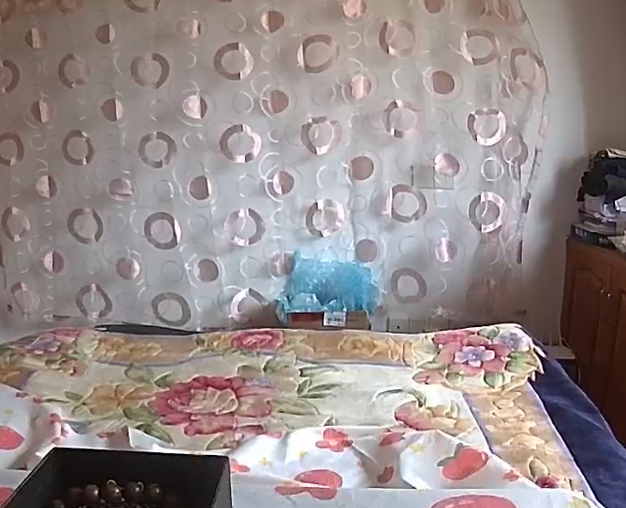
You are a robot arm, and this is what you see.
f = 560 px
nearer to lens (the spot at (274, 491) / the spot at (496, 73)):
The spot at (274, 491)
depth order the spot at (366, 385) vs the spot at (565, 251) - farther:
The spot at (565, 251)
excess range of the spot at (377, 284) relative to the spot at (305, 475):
1.34 meters
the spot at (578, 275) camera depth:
2.08 meters
